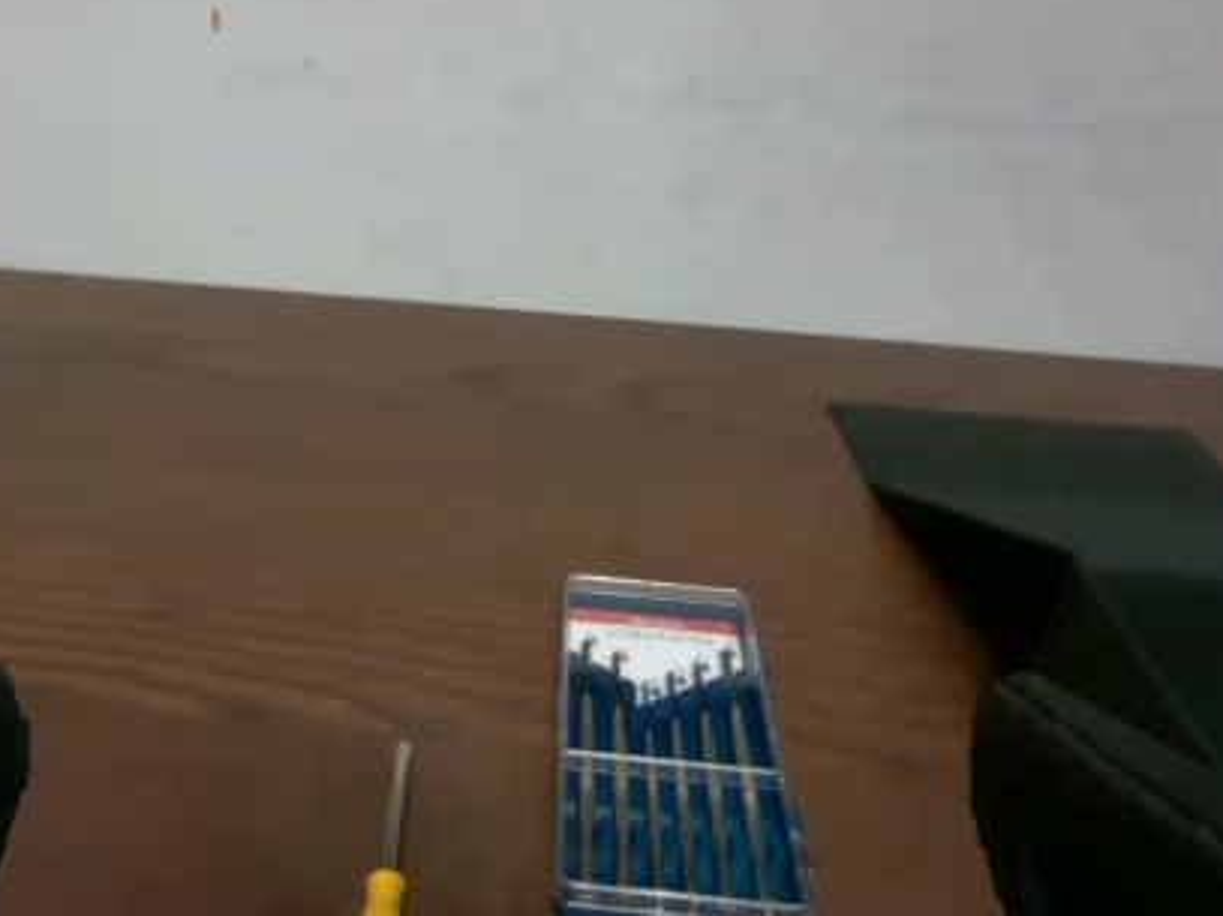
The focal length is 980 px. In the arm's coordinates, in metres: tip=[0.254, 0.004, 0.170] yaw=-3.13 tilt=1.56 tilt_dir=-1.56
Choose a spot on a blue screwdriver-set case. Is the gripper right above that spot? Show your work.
Blue screwdriver-set case: pixel (680, 827)
Going straight down, the gripper lands: below the image
Gap right in the image ≈ 0.063 m
Gap up in the image ≈ 0.122 m
Image right, in the arm's axes = (cos(yaw), sin(yaw)) = (cos(-3.13), sin(-3.13)) = (-1.000, -0.012)
Image up, in the arm's axes = (-sin(yaw), cos(yaw)) = (0.012, -1.000)
Move = gap right × image right + gap up × image up = 0.063 × (-1.000, -0.012) + 0.122 × (0.012, -1.000) = (-0.062, -0.123) m
Goal = tip + move = (0.254, 0.004) + (-0.062, -0.123) = (0.192, -0.119) m
Distance to move = √((-0.062)² + (-0.123)²) = 0.138 m
Lined up (within 0.02 m)? 0.138 ≥ 0.02, so no
